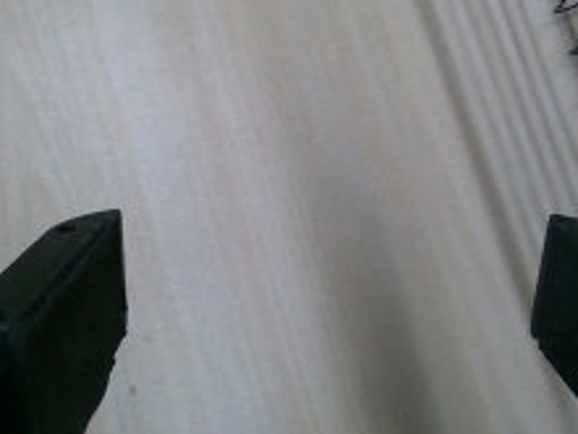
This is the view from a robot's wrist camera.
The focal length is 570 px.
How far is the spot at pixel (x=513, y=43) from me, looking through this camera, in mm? 171
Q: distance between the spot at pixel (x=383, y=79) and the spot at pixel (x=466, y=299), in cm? 7.1
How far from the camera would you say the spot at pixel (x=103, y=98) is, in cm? 18.6
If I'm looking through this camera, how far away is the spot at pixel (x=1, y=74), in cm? 19.0
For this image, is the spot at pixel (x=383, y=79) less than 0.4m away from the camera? Yes.
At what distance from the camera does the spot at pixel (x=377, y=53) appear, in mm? 176
